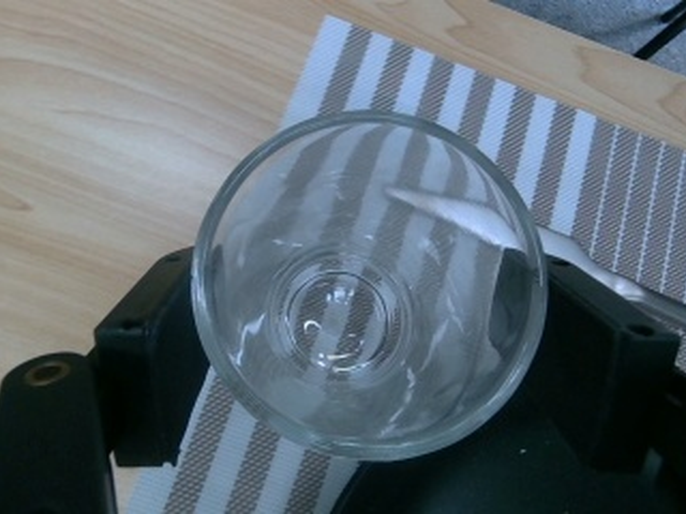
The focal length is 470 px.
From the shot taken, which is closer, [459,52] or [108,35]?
[108,35]

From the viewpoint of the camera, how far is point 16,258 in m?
0.189

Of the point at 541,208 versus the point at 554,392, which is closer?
the point at 554,392

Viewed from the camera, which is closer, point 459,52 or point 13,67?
point 13,67

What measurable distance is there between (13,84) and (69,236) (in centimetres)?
8.0

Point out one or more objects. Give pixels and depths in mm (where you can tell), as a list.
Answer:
- striped placemat (609, 183): 246 mm
- clear glass (369, 311)

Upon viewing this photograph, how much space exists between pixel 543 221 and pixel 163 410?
20.9 centimetres

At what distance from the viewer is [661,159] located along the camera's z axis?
0.832 feet

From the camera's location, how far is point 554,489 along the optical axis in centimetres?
20.1

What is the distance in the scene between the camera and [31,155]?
0.654 feet

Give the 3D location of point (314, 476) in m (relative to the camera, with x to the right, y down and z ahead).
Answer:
(-0.012, 0.091, 0.190)

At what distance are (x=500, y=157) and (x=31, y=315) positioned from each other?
228mm

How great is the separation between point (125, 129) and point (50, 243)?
6.2 centimetres

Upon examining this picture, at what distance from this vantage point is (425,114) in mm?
237

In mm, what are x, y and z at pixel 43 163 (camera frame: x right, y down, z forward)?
(-135, -42, 200)

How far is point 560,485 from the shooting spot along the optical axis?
0.202 meters

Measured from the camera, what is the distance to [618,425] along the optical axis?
7.7 centimetres

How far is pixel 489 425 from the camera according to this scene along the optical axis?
0.643 ft
